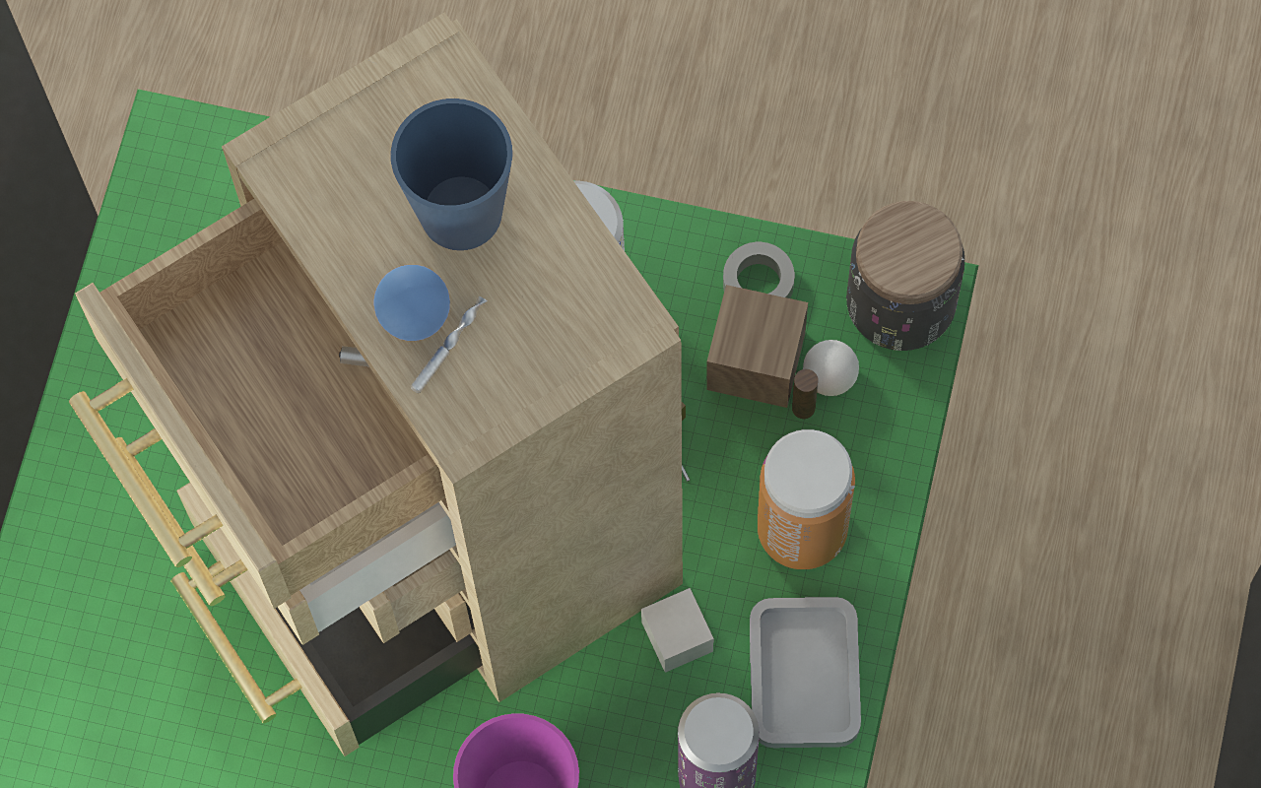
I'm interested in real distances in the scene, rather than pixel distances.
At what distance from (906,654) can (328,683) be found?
0.86 m

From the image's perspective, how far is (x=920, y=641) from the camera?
3.01 meters

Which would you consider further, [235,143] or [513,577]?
[513,577]

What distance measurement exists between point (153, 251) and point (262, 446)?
0.51 meters

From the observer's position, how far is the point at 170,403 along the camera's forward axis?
192.9 centimetres

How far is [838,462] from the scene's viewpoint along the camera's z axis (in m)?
2.27

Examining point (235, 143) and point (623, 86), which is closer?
point (235, 143)

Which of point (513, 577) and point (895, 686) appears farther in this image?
point (895, 686)

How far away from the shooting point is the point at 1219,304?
311.1 centimetres

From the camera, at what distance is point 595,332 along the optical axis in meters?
1.92

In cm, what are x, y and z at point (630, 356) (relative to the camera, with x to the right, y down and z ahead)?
(0.0, -2.1, 191.5)

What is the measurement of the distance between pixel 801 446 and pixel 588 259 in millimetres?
381

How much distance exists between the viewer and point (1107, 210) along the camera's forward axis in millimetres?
3144

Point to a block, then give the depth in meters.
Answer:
(677,629), 2.332 meters

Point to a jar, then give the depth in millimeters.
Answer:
(805,499), 2260 millimeters

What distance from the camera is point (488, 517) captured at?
6.500 ft

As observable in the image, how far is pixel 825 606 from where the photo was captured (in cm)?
235.7

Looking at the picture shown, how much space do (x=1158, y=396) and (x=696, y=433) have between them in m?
0.80

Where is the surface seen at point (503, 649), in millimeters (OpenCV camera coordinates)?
(-84, 170, 2243)
